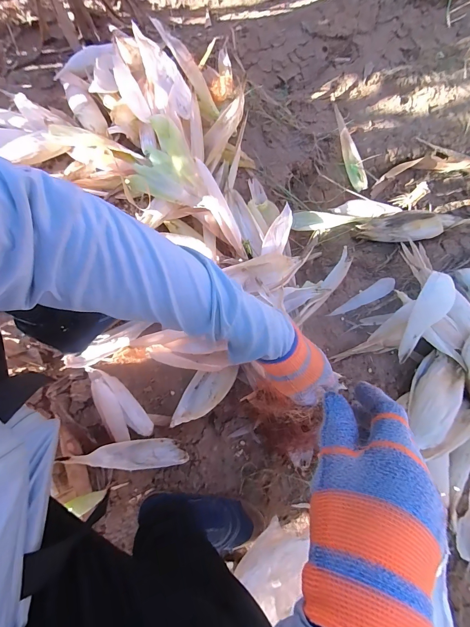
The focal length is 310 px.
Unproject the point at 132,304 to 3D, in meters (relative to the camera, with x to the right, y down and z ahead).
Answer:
(-0.082, -0.007, 0.244)

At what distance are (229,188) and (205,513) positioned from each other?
677 millimetres

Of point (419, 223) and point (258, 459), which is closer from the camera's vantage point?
point (258, 459)

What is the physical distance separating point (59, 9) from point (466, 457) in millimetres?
1367

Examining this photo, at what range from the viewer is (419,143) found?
0.816 m

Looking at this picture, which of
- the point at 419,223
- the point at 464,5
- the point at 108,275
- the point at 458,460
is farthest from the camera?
the point at 464,5

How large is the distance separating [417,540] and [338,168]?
829mm

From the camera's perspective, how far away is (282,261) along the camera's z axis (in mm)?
673

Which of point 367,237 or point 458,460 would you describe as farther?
point 367,237

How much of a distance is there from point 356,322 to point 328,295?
0.297ft

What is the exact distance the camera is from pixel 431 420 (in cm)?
54.0

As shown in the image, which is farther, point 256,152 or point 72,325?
point 256,152

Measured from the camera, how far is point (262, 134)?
81.1 centimetres

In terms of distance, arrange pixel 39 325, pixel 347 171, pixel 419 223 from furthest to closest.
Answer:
1. pixel 347 171
2. pixel 419 223
3. pixel 39 325

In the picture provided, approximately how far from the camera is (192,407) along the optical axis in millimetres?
639

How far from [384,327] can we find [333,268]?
0.183 metres

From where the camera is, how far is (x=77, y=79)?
750 millimetres

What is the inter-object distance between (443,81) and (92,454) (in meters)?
1.269

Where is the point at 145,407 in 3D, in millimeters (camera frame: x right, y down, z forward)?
(-188, 198, 645)

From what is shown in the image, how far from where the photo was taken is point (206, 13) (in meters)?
0.920

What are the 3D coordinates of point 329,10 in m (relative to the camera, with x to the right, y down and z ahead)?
(0.269, -0.864, 0.877)

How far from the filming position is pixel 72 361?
67.3 cm

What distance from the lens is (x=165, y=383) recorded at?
661 mm
